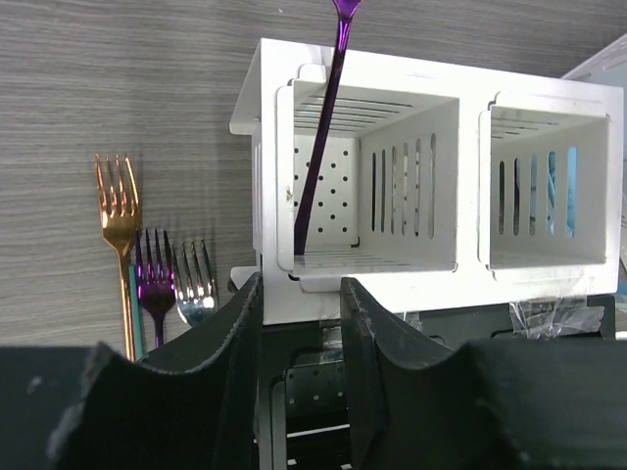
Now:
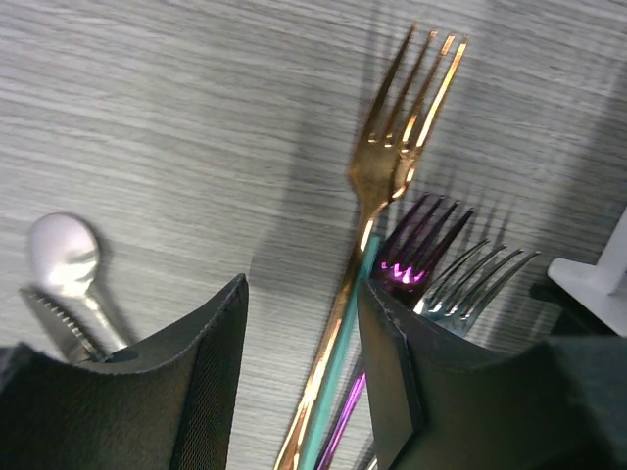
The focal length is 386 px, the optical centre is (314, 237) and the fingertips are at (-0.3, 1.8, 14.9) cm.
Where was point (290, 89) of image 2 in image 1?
[52, 201]
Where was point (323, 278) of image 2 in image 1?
[111, 303]
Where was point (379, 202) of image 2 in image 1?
[126, 247]
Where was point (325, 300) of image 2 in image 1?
[118, 317]
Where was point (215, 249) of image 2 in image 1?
[30, 308]
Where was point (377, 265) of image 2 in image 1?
[139, 284]
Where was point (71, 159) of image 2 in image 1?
out of view
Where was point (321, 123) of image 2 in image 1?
[77, 214]
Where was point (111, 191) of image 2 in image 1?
out of view
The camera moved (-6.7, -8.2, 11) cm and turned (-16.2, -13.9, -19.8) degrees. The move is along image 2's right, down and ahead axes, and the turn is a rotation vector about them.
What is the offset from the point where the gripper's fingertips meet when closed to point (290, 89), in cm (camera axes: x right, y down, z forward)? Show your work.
In image 1: (52, 201)
Lens distortion: small
Corrected for the turn = (52, 201) rotated by (16.2, 13.9, 19.8) degrees = (197, 26)
Shift in x = 197 - 290 = -93 px
Pixels from centre = 197 - 314 = -117 px
Depth = (focal length * move right - pixels from centre * move ahead) / shift = (386 * (-6.7) - (-117) * 11) / (-93) = (-2586.2 - (-1287)) / (-93) = -1299.2 / (-93) = 14.0 cm
Right of the camera = (x - centre x) * depth / focal length = (290 - 314) * 14.0 / 386 = -0.9 cm
Down from the camera = (y - centre y) * depth / focal length = (89 - 237) * 14.0 / 386 = -5.4 cm
Offset = (right, down, depth) - fingertips = (-0.9, -5.4, 14.0) - (-0.3, 1.8, 14.9) = (-0.6, -7.2, -0.9) cm
Between the fingers? no
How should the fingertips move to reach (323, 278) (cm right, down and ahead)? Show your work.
In image 1: (111, 303)
Lens distortion: small
Corrected for the turn = (111, 303) rotated by (16.2, 13.9, 19.8) degrees = (225, 142)
Shift in y = 142 - 278 = -136 px
Pixels from centre = 142 - 237 = -95 px
Depth = (focal length * move down - pixels from centre * move ahead) / shift = (386 * (-8.2) - (-95) * 11) / (-136) = (-3165.2 - (-1045)) / (-136) = -2120.2 / (-136) = 15.6 cm
Right of the camera = (x - centre x) * depth / focal length = (323 - 314) * 15.6 / 386 = 0.4 cm
Down from the camera = (y - centre y) * depth / focal length = (278 - 237) * 15.6 / 386 = 1.7 cm
Offset = (right, down, depth) - fingertips = (0.4, 1.7, 15.6) - (-0.3, 1.8, 14.9) = (0.7, -0.1, 0.7) cm
Between the fingers? maybe
